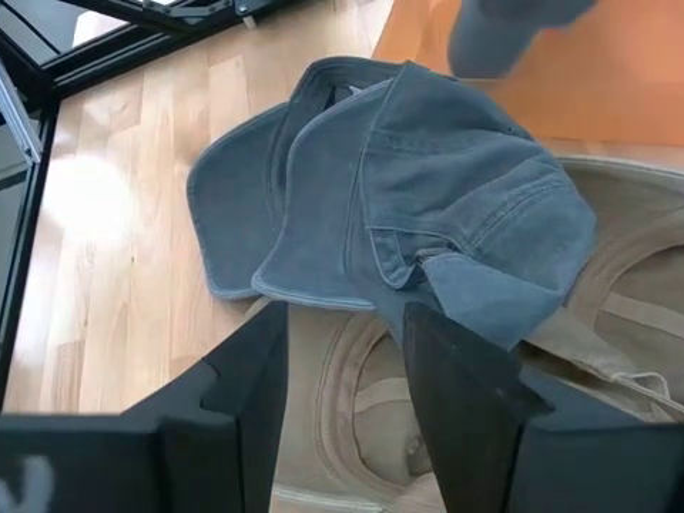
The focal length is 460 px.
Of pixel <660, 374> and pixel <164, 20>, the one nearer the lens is pixel <660, 374>.
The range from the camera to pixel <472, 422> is 7 cm.
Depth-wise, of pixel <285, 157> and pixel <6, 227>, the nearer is pixel <285, 157>.
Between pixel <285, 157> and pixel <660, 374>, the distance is 29 cm.
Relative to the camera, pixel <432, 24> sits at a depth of 48 cm.
